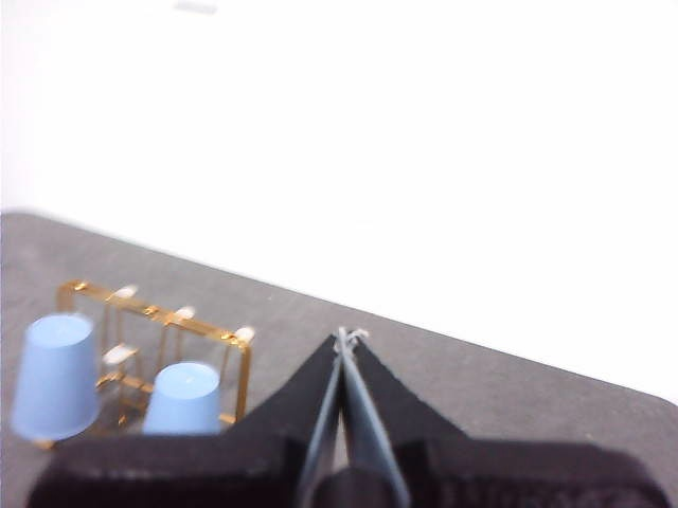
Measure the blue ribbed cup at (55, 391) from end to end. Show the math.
Real size ≈ 12.6 cm
Opposite edges: (55, 313), (55, 439)
Size in pixels = 439 - 313 = 126 px
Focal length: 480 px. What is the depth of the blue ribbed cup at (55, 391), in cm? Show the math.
Distance from the camera = focal length * real size / size in pixels = 480 * 12.6 / 126 = 48.0 cm
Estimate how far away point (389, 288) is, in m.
0.88
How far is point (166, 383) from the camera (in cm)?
43.4
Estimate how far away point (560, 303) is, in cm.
80.6
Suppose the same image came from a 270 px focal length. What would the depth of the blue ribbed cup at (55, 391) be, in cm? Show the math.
Distance from the camera = focal length * real size / size in pixels = 270 * 12.6 / 126 = 27.0 cm
